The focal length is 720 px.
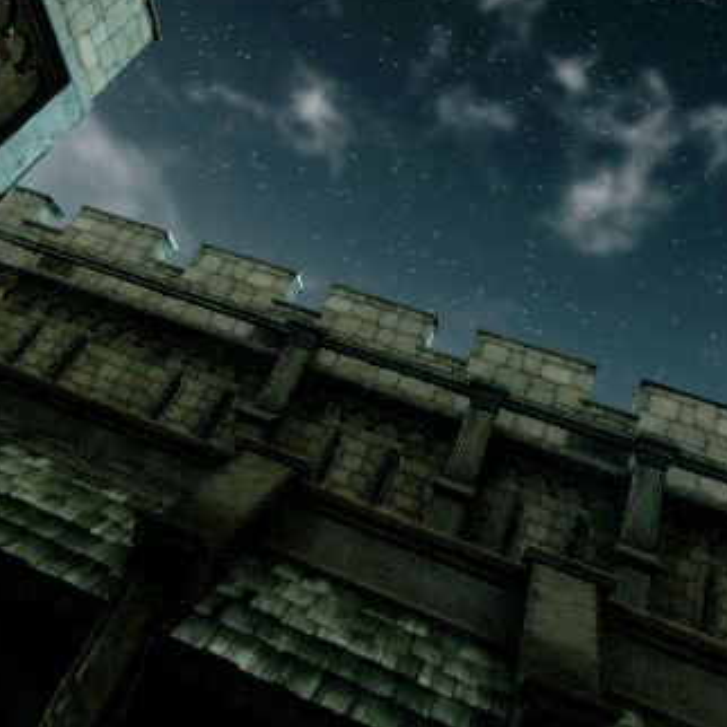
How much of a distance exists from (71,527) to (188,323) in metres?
6.85

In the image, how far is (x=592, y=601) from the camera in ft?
24.5

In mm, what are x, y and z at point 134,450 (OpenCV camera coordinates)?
(-2855, 1063, 8934)

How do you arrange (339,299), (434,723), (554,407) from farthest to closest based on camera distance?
(339,299) > (554,407) > (434,723)

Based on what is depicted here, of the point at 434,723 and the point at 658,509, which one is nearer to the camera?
the point at 434,723

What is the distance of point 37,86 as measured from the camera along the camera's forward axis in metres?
9.63

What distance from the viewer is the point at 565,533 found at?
38.4 ft

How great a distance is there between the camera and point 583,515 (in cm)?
1189

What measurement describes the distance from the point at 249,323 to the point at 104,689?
8.58m

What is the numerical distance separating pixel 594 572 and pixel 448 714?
7.71 ft

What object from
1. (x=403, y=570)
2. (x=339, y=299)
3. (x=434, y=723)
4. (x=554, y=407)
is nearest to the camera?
(x=434, y=723)

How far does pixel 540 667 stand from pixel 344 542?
108 inches

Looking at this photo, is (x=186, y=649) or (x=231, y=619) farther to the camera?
(x=231, y=619)

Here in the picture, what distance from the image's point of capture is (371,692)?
6.49 m

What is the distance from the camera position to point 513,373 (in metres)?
13.2

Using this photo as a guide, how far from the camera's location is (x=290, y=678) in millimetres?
6360

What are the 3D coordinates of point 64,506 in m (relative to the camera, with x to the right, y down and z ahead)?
(-3.17, 1.50, 7.62)

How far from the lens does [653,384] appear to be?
1300cm

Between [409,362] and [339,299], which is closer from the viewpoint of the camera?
[409,362]

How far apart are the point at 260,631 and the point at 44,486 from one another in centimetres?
298

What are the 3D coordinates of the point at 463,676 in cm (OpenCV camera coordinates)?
(93, 293, 699)

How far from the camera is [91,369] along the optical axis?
44.1 feet

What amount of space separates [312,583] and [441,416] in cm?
548
